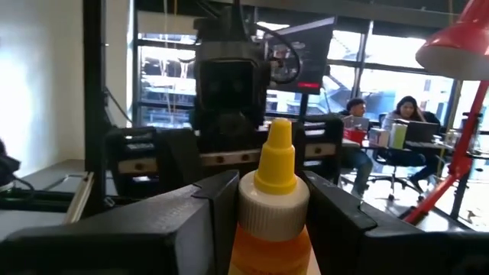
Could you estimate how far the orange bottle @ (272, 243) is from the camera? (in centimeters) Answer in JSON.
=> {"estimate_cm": 8.6}
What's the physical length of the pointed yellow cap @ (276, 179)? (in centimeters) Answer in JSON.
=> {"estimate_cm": 2.5}
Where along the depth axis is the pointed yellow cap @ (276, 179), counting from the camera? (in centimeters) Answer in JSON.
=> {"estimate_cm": 8.4}
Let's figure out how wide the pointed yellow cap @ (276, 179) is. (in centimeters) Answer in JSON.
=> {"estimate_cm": 1.2}
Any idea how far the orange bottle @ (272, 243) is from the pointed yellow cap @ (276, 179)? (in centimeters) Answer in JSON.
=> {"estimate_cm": 2.2}
